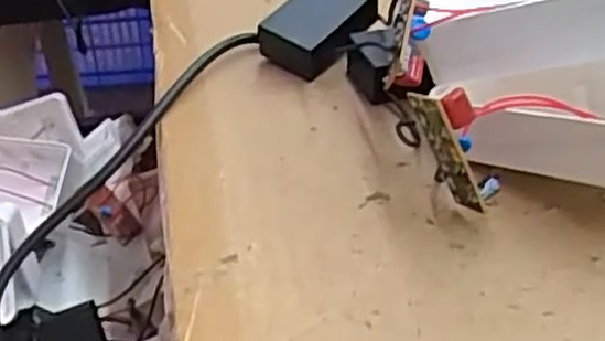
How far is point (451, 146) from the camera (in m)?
0.262
